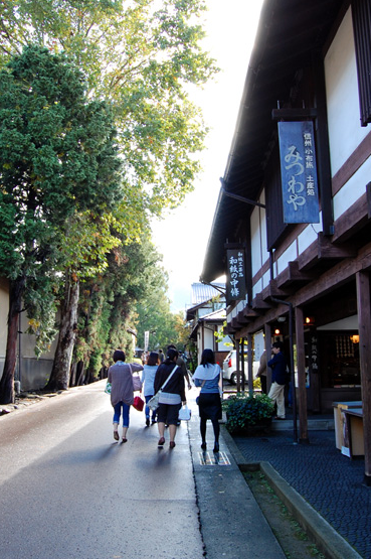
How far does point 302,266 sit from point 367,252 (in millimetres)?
1740

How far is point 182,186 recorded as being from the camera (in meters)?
22.4

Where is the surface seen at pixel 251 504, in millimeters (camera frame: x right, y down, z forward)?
(712, 2408, 5968)

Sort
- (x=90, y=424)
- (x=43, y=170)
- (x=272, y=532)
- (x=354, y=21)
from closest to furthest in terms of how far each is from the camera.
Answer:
(x=272, y=532), (x=354, y=21), (x=90, y=424), (x=43, y=170)

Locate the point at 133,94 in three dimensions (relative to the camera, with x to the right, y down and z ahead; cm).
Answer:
(-190, -670, 2035)

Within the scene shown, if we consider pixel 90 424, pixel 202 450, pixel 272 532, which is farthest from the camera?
pixel 90 424

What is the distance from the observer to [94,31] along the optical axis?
21974mm

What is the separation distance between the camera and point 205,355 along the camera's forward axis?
890 cm

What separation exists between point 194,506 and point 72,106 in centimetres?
1373

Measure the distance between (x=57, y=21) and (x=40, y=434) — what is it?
50.8 ft

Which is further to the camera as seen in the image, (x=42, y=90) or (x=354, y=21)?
(x=42, y=90)

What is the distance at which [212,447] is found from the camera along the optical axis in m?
9.49

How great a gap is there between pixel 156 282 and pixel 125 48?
1607 centimetres

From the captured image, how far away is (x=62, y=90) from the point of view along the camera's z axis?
656 inches

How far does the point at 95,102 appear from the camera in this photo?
663 inches

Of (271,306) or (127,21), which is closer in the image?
(271,306)

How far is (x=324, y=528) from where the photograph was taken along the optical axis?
4.85m

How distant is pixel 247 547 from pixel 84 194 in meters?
13.2

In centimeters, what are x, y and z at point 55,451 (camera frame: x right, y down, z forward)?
(-212, 281, 900)

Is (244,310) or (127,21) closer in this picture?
(244,310)

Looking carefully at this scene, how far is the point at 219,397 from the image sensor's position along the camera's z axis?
8895mm

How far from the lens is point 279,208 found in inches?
435

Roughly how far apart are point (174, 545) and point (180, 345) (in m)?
69.9
